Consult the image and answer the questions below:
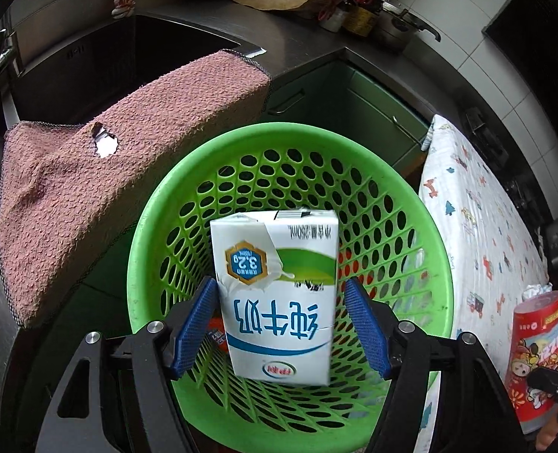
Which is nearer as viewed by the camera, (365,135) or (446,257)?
(446,257)

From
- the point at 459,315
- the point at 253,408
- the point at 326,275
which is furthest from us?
the point at 459,315

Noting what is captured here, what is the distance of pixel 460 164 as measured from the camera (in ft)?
1.108

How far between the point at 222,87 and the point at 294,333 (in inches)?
10.01

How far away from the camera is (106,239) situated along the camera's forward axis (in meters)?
0.157

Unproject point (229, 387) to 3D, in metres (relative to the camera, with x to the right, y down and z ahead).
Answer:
(-0.039, 0.126, 0.147)

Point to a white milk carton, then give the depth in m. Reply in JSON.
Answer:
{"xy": [275, 301], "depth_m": 0.109}

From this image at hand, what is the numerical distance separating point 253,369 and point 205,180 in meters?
0.136

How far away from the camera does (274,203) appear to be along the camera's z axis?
0.917ft

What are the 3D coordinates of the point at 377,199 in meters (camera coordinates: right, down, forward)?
(0.106, -0.029, 0.234)

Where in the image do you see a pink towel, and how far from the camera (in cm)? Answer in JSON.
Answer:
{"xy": [91, 188], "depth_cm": 13.9}

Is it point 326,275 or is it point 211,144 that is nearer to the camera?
point 326,275

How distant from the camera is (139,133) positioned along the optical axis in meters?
0.168

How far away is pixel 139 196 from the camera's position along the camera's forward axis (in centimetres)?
17.2

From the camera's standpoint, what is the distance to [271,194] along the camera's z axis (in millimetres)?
262

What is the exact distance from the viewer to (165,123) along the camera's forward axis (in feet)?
0.599

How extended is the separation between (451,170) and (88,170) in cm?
50.6

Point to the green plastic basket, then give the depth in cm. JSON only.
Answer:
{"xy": [404, 199], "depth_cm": 21.4}

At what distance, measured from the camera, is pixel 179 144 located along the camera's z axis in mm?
185

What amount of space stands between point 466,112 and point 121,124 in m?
1.141
